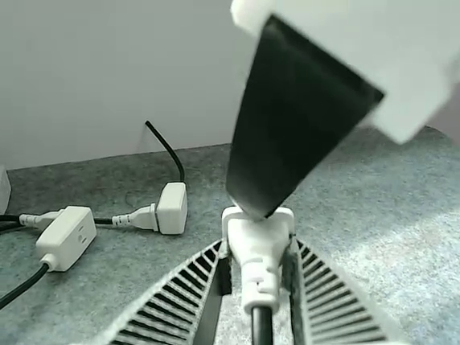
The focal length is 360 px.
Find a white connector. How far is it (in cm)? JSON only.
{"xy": [258, 243], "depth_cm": 12.4}
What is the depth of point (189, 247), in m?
0.317
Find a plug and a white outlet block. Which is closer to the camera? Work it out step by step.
Plug: at (70, 233), depth ≈ 27.2 cm
White outlet block: at (4, 181), depth ≈ 33.7 cm
Compare the depths: 27.2 < 33.7
Closer: plug
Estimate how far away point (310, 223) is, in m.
0.372
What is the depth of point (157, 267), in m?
0.291
